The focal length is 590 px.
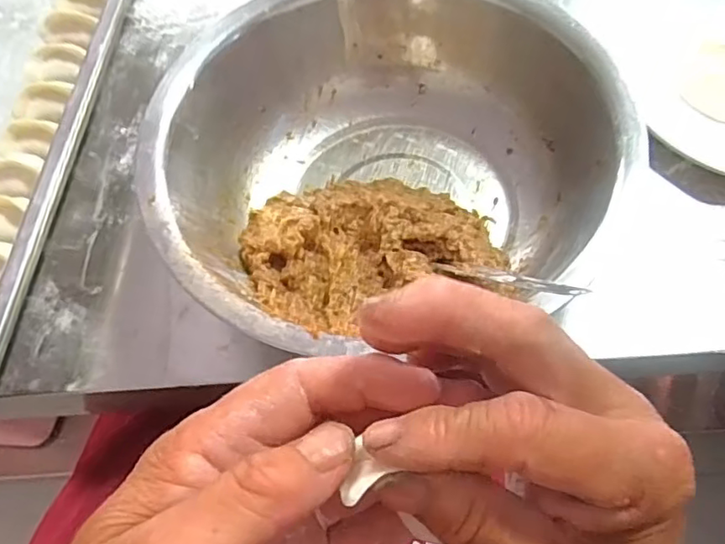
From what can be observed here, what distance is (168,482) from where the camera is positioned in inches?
5.80

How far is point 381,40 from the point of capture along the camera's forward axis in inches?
17.31

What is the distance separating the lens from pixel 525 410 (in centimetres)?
14.0

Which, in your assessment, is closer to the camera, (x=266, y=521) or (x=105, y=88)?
(x=266, y=521)

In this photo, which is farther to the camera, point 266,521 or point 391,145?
point 391,145

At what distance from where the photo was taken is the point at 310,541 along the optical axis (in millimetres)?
173

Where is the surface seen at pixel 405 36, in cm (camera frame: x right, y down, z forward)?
(3.4, -16.8, 43.7)

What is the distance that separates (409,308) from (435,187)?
0.930 feet

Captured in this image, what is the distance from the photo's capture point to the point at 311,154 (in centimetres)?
44.6

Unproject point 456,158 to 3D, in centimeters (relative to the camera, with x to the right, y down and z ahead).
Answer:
(7.1, -8.2, 43.4)

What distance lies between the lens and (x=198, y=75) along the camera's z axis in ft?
1.272

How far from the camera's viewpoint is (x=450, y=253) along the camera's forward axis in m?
0.362

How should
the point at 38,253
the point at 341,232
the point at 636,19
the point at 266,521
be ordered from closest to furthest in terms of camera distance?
1. the point at 266,521
2. the point at 341,232
3. the point at 38,253
4. the point at 636,19

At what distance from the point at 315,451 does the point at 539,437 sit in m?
0.059

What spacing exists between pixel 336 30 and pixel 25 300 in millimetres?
281

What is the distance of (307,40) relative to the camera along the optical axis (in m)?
0.430

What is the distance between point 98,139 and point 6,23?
163mm

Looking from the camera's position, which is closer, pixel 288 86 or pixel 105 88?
pixel 288 86

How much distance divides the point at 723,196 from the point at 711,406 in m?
0.469

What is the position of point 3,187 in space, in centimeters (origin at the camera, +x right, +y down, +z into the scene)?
(-24.8, -5.7, 44.4)

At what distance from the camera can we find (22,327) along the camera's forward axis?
405mm

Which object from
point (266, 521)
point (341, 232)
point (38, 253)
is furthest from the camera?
point (38, 253)

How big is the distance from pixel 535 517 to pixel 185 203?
0.914 ft
